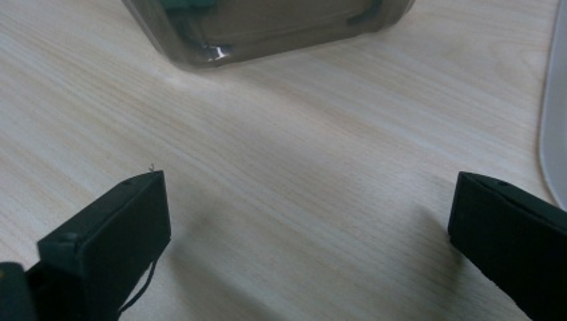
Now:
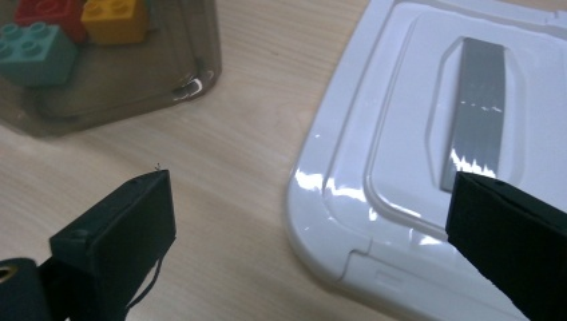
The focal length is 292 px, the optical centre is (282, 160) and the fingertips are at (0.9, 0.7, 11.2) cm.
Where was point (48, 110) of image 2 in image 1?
[196, 36]
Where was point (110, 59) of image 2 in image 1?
out of view
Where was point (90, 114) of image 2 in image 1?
[245, 43]
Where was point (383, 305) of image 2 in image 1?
out of view
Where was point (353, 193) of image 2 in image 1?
out of view
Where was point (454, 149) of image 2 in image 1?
out of view
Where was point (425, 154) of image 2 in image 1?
out of view
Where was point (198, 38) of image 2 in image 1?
out of view
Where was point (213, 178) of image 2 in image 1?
[425, 130]
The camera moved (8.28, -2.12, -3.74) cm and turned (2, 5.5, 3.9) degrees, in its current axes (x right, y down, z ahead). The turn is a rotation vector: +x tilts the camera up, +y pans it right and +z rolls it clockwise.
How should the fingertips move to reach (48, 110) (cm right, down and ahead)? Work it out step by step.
In image 1: (196, 36)
Lens distortion: small
Corrected for the turn = (196, 36) rotated by (-2, -5.5, -3.9) degrees = (158, 51)
Shift in x = 158 − 48 = 110 px
Pixels from centre = 158 − 282 = -124 px
Depth = (focal length × move right − pixels from centre × move ahead) ÷ shift = (292 × 8.28 − (-124) × (-3.74)) ÷ 110 = (2417.76 − 463.76) ÷ 110 = 1954 ÷ 110 = 17.8 cm
Right of the camera ≈ -14.5 cm
Down from the camera ≈ -3.1 cm
From the fingertips = (right, down, depth) − fingertips = (-14.5, -3.1, 17.8) − (0.9, 0.7, 11.2) = (-15.4, -3.8, 6.6) cm
Would the fingertips close on that exact spot? no
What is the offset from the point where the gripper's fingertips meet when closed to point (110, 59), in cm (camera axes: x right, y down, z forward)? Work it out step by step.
In image 1: out of view, so can't triangulate
Depth ≈ 18.8 cm
Right of the camera ≈ -11.2 cm
Down from the camera ≈ -6.6 cm
From the fingertips = (right, down, depth) − fingertips = (-11.2, -6.6, 18.8) − (0.9, 0.7, 11.2) = (-12.1, -7.3, 7.6) cm
Would the fingertips close on that exact spot? no
